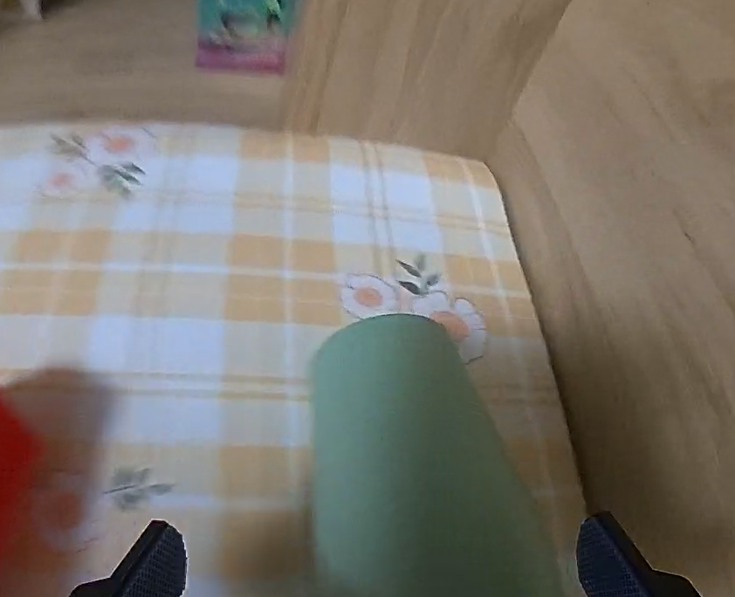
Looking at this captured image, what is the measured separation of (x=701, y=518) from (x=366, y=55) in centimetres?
26.4

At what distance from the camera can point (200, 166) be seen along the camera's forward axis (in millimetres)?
271

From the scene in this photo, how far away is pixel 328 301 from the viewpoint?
23.7cm

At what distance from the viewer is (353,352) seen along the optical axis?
0.169 metres

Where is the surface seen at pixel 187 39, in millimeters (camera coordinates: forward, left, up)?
(393, 146, 218)

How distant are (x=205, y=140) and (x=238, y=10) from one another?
0.123m

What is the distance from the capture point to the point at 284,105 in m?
0.304

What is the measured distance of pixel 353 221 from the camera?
27.2cm

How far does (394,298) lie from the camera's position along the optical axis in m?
0.247

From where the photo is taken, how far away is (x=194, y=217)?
24.8cm

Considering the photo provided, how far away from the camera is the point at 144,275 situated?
22.1 centimetres

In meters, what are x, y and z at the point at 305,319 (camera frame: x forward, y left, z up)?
(0.228, 0.026, -0.008)

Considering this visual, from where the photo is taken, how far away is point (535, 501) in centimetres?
20.2

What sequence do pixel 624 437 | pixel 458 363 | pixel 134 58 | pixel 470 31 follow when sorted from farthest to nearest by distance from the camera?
pixel 134 58
pixel 470 31
pixel 624 437
pixel 458 363

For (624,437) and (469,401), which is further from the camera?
(624,437)

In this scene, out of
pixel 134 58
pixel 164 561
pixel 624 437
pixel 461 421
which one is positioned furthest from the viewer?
pixel 134 58

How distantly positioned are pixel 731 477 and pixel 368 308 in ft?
0.532

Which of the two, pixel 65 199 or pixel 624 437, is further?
pixel 65 199

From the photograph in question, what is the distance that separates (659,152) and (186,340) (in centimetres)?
20.2

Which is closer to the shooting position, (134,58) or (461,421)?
(461,421)

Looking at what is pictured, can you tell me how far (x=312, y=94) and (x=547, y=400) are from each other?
0.670ft

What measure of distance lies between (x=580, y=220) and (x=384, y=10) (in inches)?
5.66

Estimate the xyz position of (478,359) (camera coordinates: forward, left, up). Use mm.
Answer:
(238, -50, -27)
